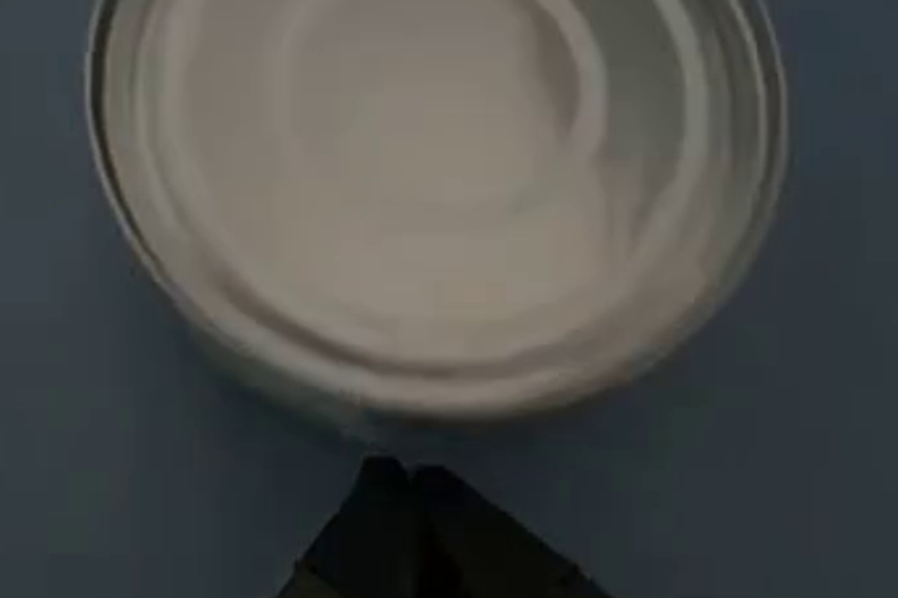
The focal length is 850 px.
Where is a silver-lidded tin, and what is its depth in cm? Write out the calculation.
Location: (434, 90)
Edge pixels: (97, 152), (784, 152)
Size in the image = 784 − 97 = 687 px
Actual size ≈ 8.1 cm
Distance = focal length × actual size / size in the image = 850 × 8.1 / 687 = 10.0 cm
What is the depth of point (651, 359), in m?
0.10
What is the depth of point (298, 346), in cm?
9.4
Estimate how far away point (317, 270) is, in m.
0.10
